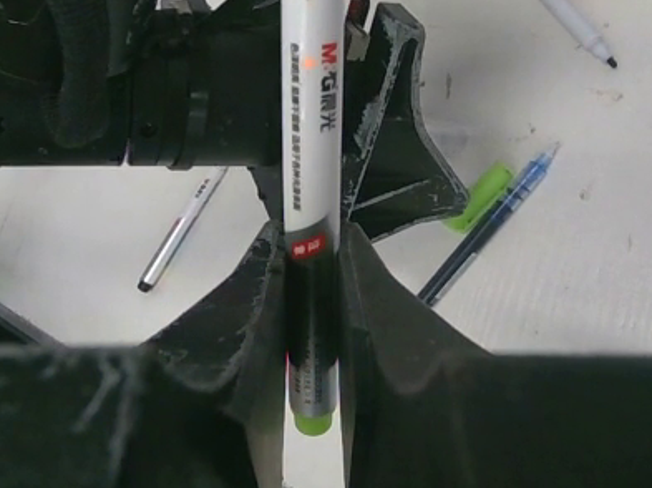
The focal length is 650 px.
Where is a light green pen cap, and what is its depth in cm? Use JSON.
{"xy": [493, 185], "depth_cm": 32.1}
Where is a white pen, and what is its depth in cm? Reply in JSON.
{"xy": [571, 19], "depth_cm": 32.4}
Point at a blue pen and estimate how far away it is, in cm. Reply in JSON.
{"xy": [535, 173], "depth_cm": 31.3}
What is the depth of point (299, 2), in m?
0.097
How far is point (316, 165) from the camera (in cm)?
11.0
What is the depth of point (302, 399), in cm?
13.1
